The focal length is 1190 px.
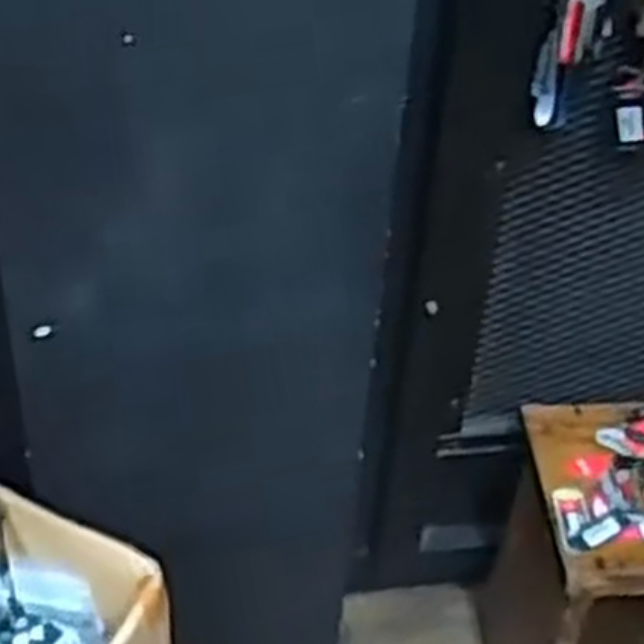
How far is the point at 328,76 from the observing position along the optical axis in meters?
0.91

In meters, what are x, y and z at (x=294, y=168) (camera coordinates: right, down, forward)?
(-0.023, -0.127, 0.982)

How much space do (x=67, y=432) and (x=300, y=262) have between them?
0.997 ft

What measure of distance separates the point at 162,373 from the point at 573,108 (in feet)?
1.66

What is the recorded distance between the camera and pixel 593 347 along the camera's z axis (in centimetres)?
156.0

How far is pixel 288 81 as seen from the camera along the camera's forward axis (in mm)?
910

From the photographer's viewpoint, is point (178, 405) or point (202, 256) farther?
point (178, 405)

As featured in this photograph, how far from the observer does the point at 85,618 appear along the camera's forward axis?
1.04 m

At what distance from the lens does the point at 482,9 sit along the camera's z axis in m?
1.13

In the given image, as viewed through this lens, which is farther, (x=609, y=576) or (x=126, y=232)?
(x=609, y=576)

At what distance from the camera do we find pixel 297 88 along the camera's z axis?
0.92 metres

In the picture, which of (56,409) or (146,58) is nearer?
(146,58)

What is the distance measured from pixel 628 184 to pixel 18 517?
0.76m

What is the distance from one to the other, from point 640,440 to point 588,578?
0.21m

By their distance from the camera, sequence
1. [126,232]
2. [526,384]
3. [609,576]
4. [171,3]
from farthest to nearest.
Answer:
1. [526,384]
2. [609,576]
3. [126,232]
4. [171,3]

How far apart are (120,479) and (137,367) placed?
160 mm

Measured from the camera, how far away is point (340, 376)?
1.18 m

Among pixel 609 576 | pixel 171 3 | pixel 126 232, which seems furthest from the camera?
pixel 609 576

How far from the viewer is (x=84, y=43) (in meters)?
0.88

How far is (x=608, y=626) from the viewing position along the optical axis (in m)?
1.81

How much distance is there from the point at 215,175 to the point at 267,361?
236 millimetres

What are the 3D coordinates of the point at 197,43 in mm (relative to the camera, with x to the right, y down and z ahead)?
(-93, -209, 883)

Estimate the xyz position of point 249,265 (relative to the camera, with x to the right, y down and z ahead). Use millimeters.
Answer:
(-64, -50, 1064)
